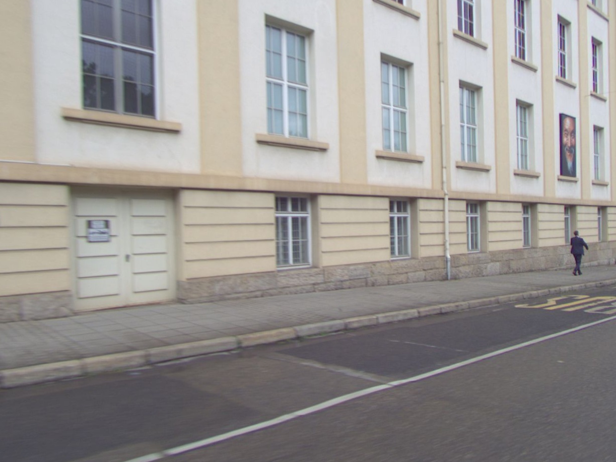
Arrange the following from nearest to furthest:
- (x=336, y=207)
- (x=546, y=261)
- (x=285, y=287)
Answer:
(x=285, y=287), (x=336, y=207), (x=546, y=261)

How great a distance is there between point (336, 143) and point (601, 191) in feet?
68.0

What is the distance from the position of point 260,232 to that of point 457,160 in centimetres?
929

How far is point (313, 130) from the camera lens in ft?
45.9

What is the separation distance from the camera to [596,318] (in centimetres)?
967

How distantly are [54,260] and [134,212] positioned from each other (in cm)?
196

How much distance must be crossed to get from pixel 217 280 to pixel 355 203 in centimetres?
507

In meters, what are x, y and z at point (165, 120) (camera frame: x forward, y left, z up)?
(10.81, 3.08, 2.30)

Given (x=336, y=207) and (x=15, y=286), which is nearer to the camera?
(x=15, y=286)

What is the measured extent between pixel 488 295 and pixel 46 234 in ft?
33.8

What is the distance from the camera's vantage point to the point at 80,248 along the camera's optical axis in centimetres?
991

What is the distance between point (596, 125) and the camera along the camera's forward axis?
27.5m

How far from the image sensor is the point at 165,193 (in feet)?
36.7

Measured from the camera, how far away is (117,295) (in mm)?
10407

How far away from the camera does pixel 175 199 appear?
37.0 ft

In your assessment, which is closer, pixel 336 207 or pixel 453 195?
pixel 336 207

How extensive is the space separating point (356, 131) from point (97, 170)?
7.65m

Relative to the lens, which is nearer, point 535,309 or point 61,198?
point 61,198

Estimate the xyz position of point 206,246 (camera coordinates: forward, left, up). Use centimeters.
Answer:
(1136, 231, -34)

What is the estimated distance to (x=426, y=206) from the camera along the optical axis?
1692cm

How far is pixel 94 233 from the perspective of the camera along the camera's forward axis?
33.1 feet

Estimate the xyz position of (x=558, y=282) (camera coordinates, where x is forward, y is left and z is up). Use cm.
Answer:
(1648, -825, -165)

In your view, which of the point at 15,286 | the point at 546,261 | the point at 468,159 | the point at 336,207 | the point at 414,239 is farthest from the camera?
the point at 546,261
